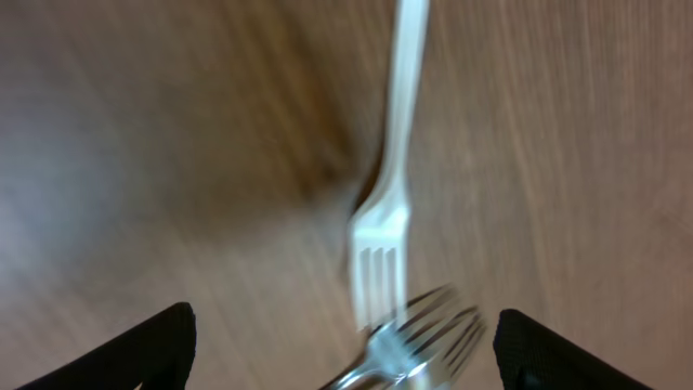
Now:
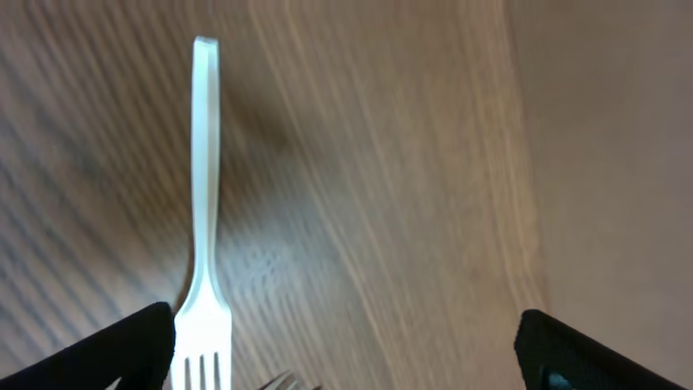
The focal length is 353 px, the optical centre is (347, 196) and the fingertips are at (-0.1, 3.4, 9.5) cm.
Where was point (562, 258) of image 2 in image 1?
out of view
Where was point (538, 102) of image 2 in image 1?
out of view
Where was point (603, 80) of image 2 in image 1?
out of view
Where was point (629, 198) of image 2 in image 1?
out of view
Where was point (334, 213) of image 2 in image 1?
[524, 126]
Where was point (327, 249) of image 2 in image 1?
[510, 166]
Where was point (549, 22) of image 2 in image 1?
out of view
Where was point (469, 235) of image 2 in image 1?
[668, 173]
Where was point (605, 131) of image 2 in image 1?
out of view
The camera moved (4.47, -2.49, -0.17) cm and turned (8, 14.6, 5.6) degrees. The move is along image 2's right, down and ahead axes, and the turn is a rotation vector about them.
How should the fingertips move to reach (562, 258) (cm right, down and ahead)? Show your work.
Match in image 1: out of view, so can't triangulate
Depth: about 27.6 cm
Right of the camera: about 17.0 cm
Down from the camera: about 4.9 cm
From the fingertips = (right, down, depth) - fingertips = (17.0, 4.9, 27.6) - (-0.1, 3.4, 9.5) = (17.1, 1.5, 18.1) cm
Between the fingers? no
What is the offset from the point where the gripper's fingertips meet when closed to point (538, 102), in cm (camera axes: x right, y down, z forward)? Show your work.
Match in image 1: out of view, so can't triangulate
Depth: about 24.0 cm
Right of the camera = (x - centre x) * depth / focal length = (538 - 347) * 24.0 / 353 = 13.0 cm
Down from the camera = (y - centre y) * depth / focal length = (102 - 196) * 24.0 / 353 = -6.4 cm
From the fingertips = (right, down, depth) - fingertips = (13.0, -6.4, 24.0) - (-0.1, 3.4, 9.5) = (13.1, -9.8, 14.5) cm
Between the fingers? no
